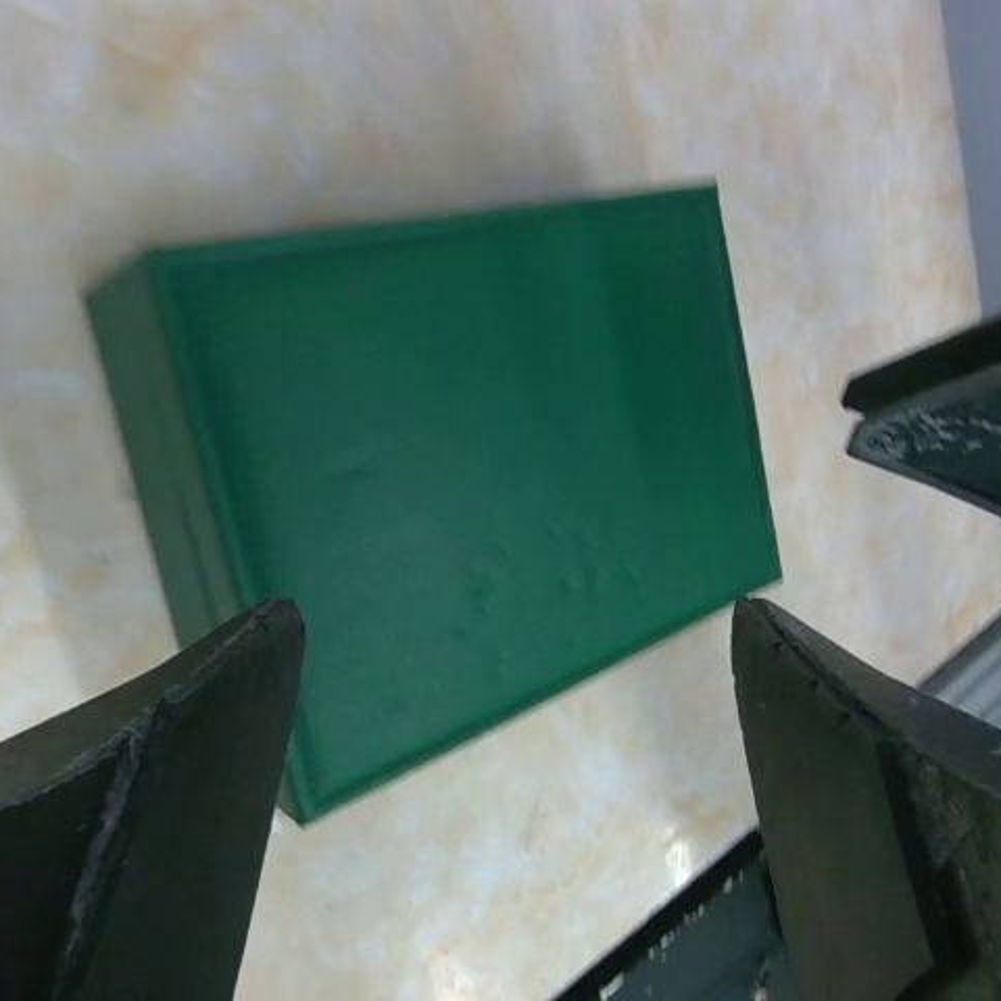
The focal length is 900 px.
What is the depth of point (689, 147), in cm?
47.4
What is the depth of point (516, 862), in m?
0.433
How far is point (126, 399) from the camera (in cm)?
29.4
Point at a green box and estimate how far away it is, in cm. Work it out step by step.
Location: (434, 397)
Endpoints: (398, 224), (484, 729)
Span in the image = sqrt((484 - 398)^2 + (729 - 224)^2) = 512 px
True span: about 16.6 cm
Depth = focal length * true span / span in the image = 900 * 16.6 / 512 = 29.2 cm
